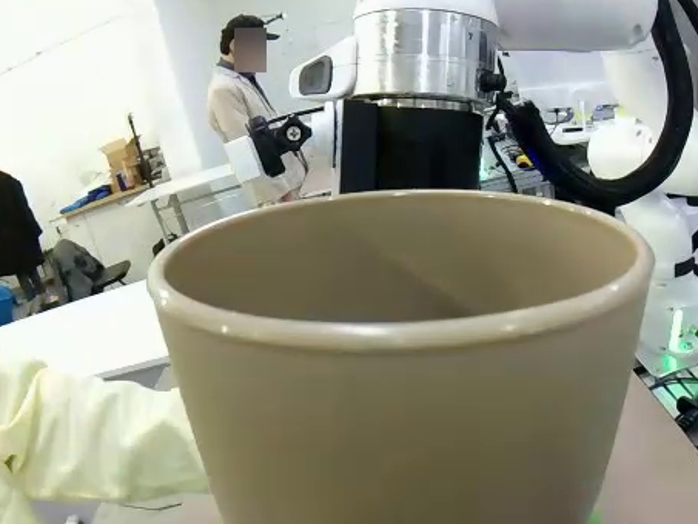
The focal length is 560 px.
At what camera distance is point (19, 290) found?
4.544m

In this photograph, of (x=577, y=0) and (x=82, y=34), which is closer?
(x=577, y=0)

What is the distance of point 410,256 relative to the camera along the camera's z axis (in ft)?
0.420

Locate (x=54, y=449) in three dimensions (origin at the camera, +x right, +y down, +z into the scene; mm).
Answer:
(-285, 173, 465)

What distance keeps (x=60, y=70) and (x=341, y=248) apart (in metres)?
4.961

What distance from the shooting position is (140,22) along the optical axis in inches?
131.30

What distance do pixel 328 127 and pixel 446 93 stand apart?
7.0 centimetres

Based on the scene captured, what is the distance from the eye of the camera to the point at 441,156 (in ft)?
0.984

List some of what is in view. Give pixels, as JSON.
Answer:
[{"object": "tumbler", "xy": [412, 426]}]

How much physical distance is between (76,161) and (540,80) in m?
3.822

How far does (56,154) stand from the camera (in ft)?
14.329

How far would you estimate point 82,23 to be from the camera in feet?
13.075

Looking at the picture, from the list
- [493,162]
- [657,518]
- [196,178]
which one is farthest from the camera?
[196,178]

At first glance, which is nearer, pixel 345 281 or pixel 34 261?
pixel 345 281

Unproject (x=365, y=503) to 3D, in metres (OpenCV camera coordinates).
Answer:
(0.002, 0.030, 0.065)

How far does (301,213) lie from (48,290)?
4955 millimetres

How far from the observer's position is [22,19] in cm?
389.0

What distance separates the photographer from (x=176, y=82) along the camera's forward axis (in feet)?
11.404
